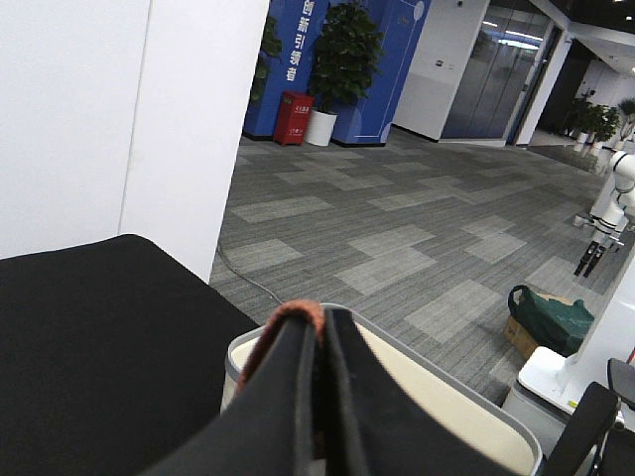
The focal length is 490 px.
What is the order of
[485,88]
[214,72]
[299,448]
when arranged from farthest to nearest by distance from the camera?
[485,88] > [214,72] > [299,448]

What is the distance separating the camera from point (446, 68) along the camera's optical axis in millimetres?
6600

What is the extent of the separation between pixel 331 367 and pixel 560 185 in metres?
7.032

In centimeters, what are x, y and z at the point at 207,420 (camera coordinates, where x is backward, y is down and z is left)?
(-74.2, 30.8, 16.2)

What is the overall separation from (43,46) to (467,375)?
2.079 m

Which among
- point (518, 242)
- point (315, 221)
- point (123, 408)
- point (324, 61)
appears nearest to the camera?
point (123, 408)

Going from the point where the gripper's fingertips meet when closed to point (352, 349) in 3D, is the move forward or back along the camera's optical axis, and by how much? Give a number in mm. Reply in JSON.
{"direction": "back", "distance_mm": 26}

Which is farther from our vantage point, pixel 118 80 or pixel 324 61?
pixel 324 61

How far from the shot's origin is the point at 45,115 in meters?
0.963

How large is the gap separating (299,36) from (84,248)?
4.261 meters

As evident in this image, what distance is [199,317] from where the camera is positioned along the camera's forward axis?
96.9cm

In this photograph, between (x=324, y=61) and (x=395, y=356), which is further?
(x=324, y=61)

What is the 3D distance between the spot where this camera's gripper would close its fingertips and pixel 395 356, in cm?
64.3

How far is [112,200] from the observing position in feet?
3.854

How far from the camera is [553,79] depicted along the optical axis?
712.2cm

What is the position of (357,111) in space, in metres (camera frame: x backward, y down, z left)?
(-5.577, -1.194, -0.478)

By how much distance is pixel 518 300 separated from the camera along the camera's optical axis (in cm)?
281.1

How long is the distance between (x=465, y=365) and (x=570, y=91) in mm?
6153

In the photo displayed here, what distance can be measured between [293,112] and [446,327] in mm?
3103

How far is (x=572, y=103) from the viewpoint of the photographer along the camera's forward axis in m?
7.104

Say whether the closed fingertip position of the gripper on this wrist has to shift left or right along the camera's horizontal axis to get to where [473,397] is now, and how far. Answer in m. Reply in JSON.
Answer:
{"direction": "right", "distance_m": 0.215}

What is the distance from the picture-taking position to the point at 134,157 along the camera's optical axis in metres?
1.182

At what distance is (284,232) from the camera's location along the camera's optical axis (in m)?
3.121

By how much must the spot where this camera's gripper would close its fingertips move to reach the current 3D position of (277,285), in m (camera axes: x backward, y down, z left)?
(-2.387, 0.321, 0.197)

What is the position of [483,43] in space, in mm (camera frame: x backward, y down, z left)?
(-6584, -2313, -2241)

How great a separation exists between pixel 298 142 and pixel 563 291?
296.0cm

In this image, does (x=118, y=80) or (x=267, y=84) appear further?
(x=267, y=84)
